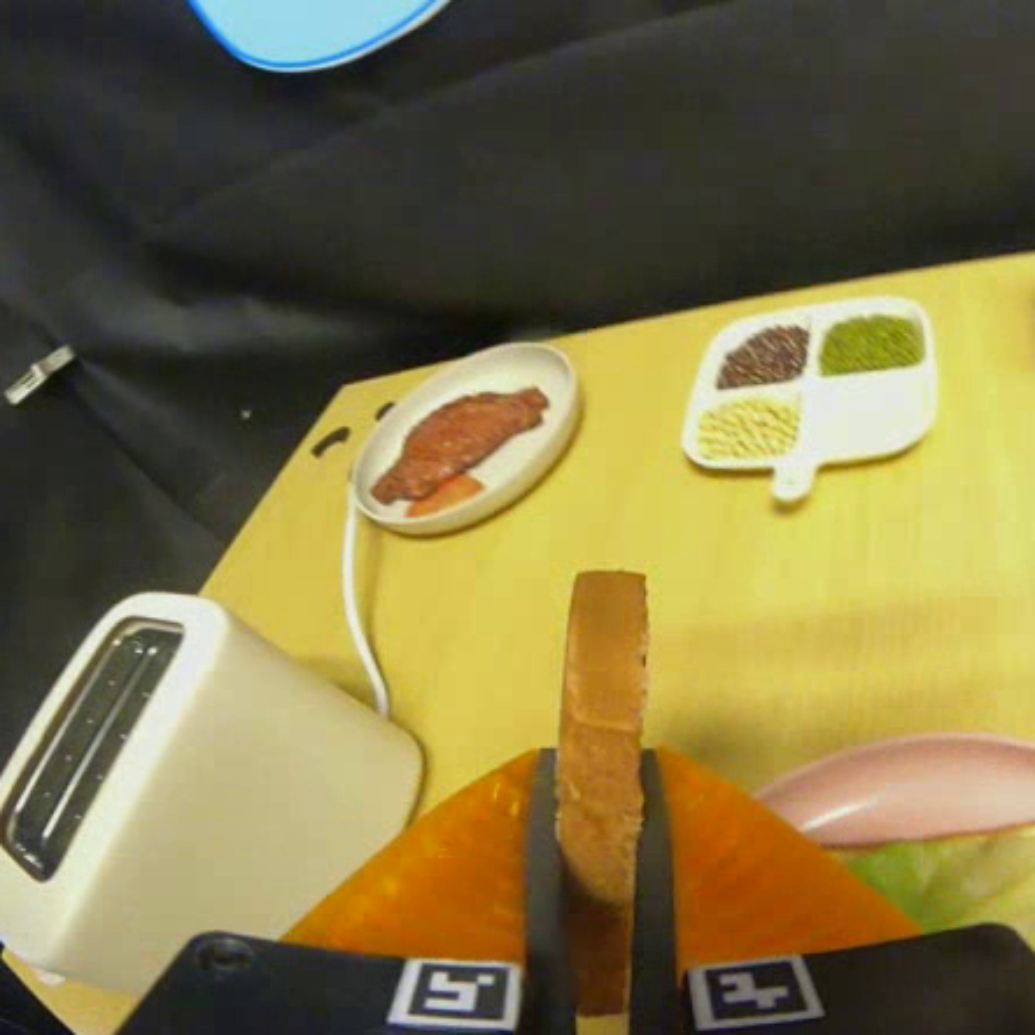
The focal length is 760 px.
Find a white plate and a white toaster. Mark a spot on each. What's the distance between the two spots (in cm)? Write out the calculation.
White plate: pixel (872, 409), depth ≈ 40.8 cm
White toaster: pixel (208, 782), depth ≈ 23.7 cm
Difference in the image plane ≈ 34.5 cm
Depth difference = 40.8 − 23.7 = 17.1 cm
Total distance = √(difference in the image plane² + depth difference²) = √(34.5² + 17.1²) = 38.5 cm
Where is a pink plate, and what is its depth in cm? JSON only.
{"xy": [945, 782], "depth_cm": 23.2}
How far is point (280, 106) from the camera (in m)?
0.57
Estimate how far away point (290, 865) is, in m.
0.26
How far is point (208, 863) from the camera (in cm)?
22.4
